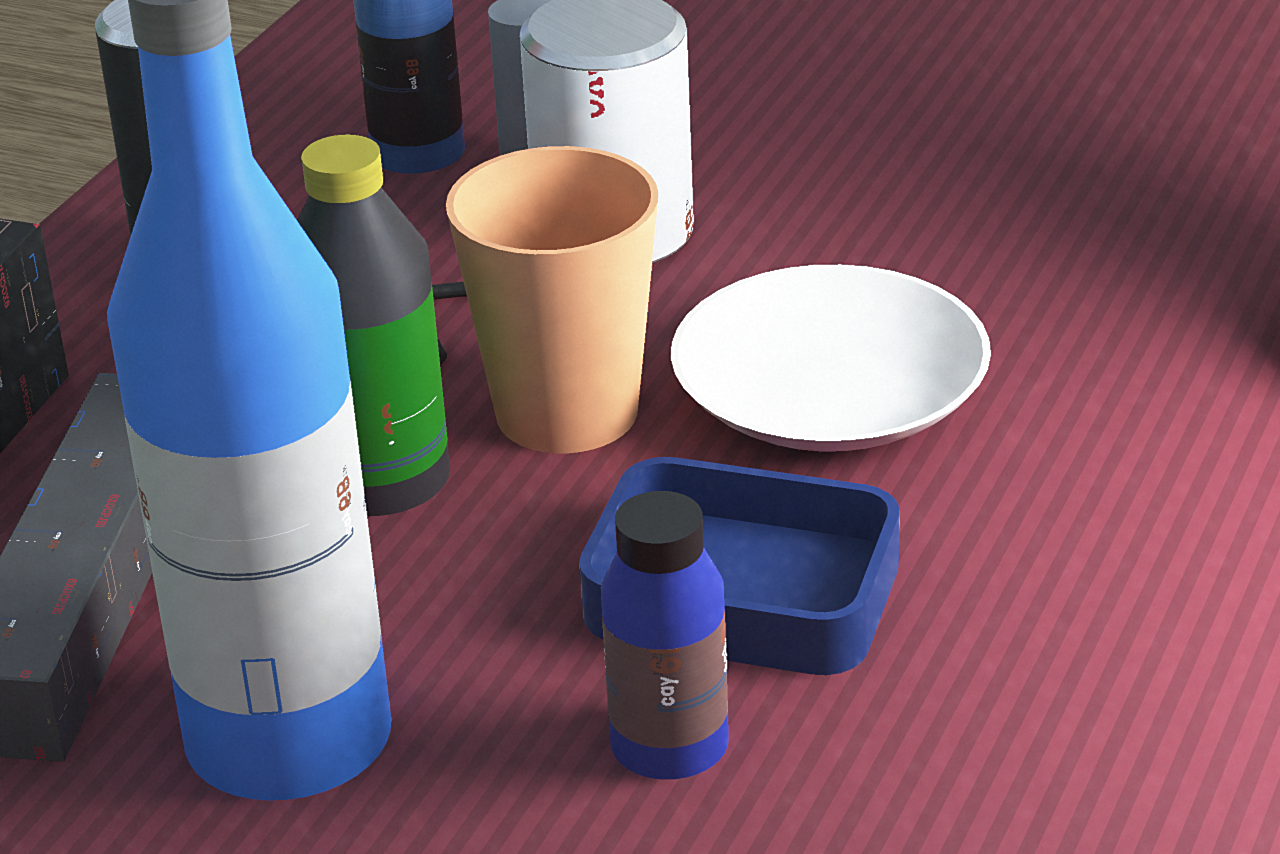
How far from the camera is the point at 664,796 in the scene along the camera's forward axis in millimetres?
991

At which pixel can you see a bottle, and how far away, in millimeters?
[664, 640], 961 millimeters

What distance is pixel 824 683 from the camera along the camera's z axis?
1.037m

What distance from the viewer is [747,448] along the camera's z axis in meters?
1.162

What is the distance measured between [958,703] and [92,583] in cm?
32.3

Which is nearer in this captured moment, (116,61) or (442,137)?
(116,61)

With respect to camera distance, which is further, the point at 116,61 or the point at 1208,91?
the point at 1208,91

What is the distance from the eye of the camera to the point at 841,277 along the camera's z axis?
1225mm

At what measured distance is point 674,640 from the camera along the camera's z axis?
3.155ft

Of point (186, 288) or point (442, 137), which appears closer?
point (186, 288)

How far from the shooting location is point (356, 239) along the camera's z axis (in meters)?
1.072

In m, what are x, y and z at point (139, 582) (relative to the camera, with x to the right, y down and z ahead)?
(-0.195, 0.061, 1.093)

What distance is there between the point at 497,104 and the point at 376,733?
0.410 m

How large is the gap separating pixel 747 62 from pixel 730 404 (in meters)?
0.320

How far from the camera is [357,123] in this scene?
1.406 metres

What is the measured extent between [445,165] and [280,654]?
0.455 metres

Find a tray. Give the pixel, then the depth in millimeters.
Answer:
[774,559], 1095 millimeters

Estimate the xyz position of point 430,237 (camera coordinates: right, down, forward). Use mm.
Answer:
(-98, -89, 1312)

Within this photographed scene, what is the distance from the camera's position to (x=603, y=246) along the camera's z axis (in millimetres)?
1099
